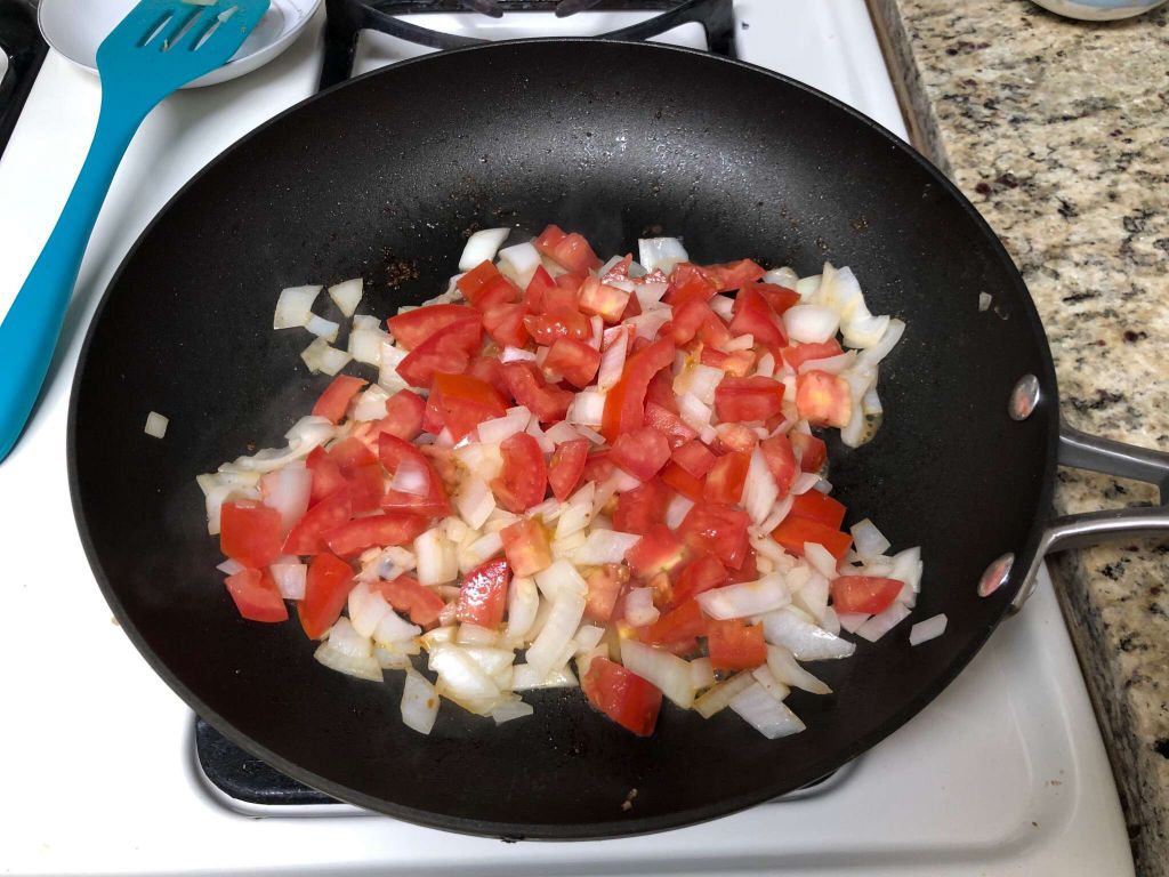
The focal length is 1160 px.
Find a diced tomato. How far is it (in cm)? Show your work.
Position in the image: (376, 532)
Edge pixels: (328, 542), (427, 521)
Size in pixels = sqrt((427 - 328)^2 + (542 - 521)^2) = 101 px
Real size ≈ 3.2 cm
Depth = focal length * real size / size in pixels = 1160 * 3.2 / 101 = 36.8 cm
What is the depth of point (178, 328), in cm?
38.8
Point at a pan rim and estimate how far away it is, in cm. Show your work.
Position in the image: (627, 823)
Edge pixels: (101, 578), (1055, 424)
Size in pixels = sqrt((1055 - 101)^2 + (578 - 424)^2) = 966 px
Real size ≈ 25.1 cm
Depth = focal length * real size / size in pixels = 1160 * 25.1 / 966 = 30.1 cm
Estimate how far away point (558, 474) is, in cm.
37.0
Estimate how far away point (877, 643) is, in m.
0.349
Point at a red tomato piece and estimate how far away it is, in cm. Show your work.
Position in the image: (634, 388)
Edge pixels: (605, 437), (663, 338)
Size in pixels = sqrt((663 - 605)^2 + (437 - 338)^2) = 115 px
Real size ≈ 3.8 cm
Depth = focal length * real size / size in pixels = 1160 * 3.8 / 115 = 38.3 cm
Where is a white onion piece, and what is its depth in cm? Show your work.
Position in the image: (746, 597)
Edge pixels: (699, 604), (787, 590)
Size in pixels = sqrt((787 - 699)^2 + (604 - 590)^2) = 89 px
Real size ≈ 2.7 cm
Depth = focal length * real size / size in pixels = 1160 * 2.7 / 89 = 35.2 cm
